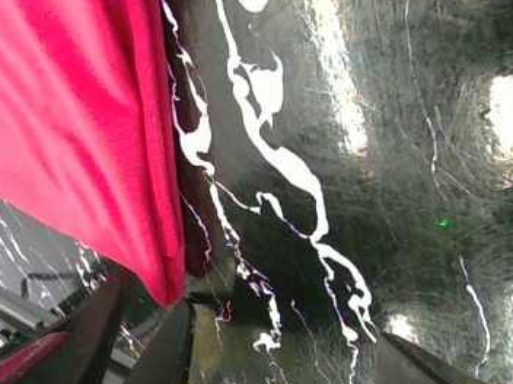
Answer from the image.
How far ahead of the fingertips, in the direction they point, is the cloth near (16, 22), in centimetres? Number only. 10.9
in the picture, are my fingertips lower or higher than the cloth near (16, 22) lower
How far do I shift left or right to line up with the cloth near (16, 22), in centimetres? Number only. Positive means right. -7.0
